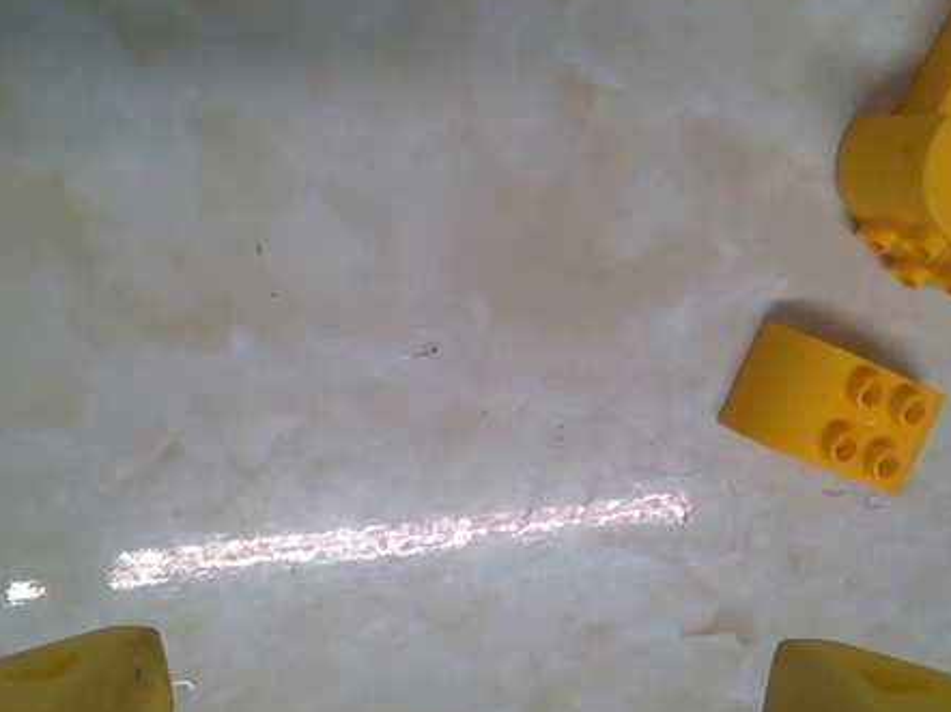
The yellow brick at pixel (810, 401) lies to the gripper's right.
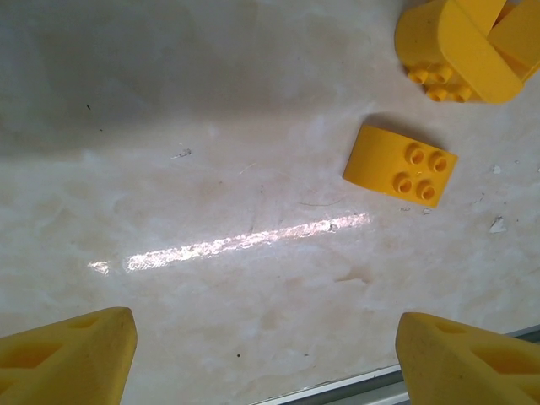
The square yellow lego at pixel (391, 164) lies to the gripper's right.
